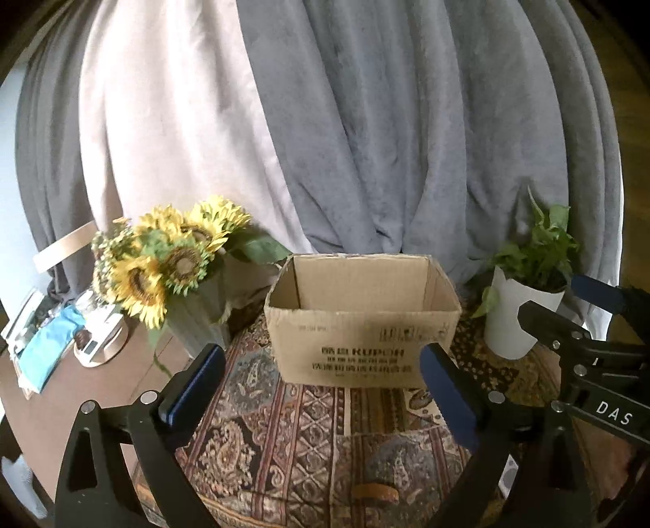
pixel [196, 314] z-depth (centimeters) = 34.1
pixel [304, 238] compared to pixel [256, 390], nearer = pixel [256, 390]
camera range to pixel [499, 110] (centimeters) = 26.1
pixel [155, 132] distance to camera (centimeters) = 33.6
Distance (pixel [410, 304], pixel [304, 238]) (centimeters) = 25.1
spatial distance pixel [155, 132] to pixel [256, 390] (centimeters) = 49.6
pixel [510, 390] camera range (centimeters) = 27.9
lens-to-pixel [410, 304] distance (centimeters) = 41.5
